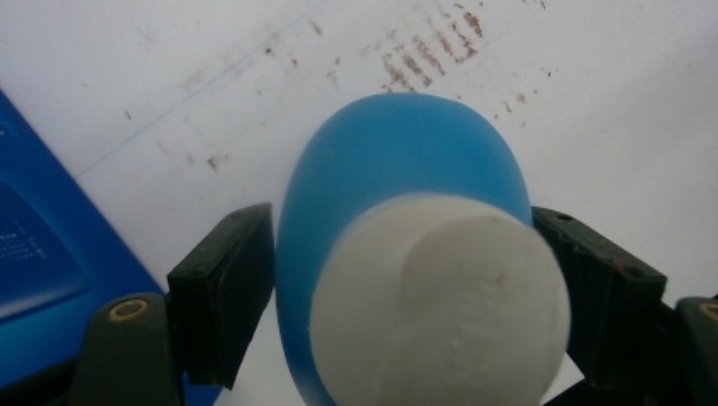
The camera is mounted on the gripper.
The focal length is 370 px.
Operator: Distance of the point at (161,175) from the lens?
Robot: 22.7 cm.
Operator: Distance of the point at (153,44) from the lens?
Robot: 21.9 cm.
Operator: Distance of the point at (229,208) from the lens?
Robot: 23.1 cm.
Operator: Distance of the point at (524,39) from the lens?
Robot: 22.4 cm.
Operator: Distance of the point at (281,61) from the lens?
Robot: 22.2 cm.
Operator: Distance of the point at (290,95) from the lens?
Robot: 22.4 cm.
